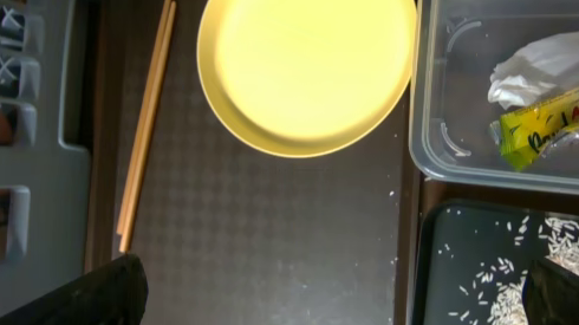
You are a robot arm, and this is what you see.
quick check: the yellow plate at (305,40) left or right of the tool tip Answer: left
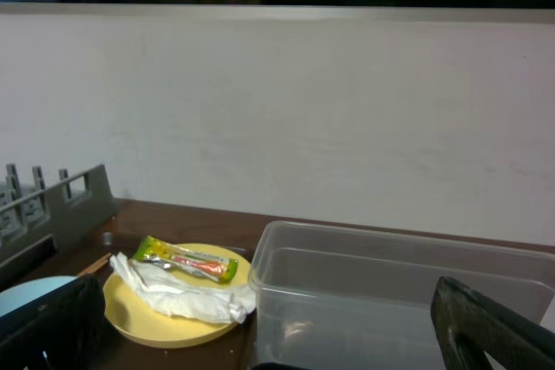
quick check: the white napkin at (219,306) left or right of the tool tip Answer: left
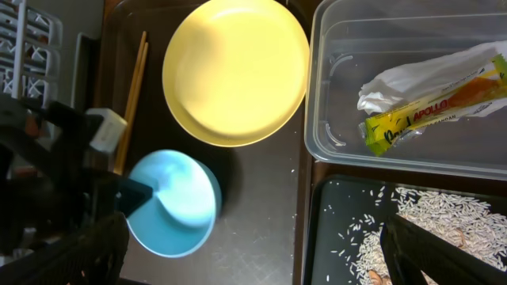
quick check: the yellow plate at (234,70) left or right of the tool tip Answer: left
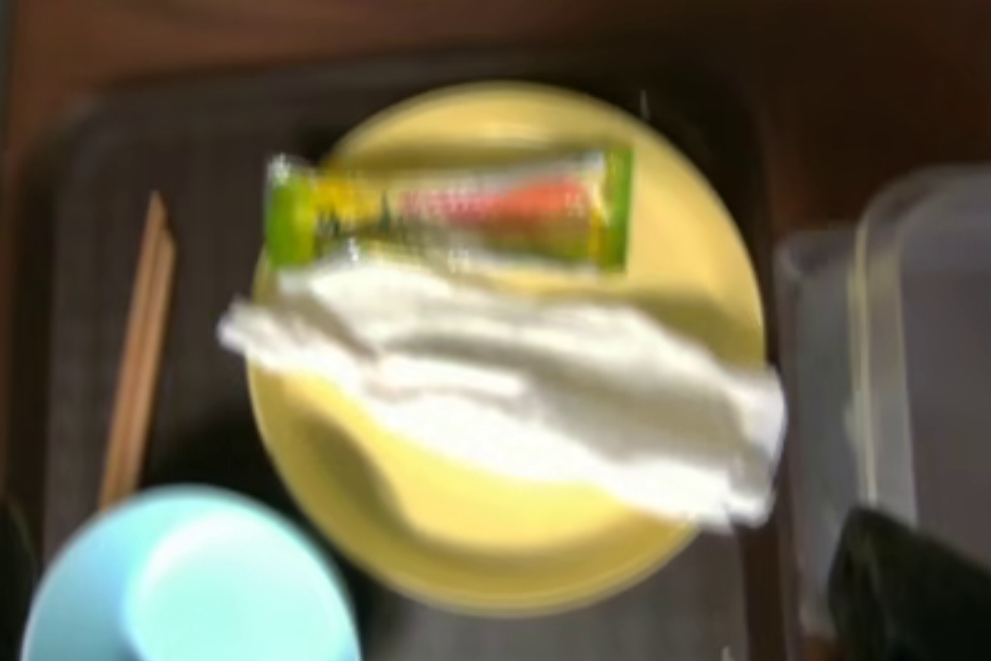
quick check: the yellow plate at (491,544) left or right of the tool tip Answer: right
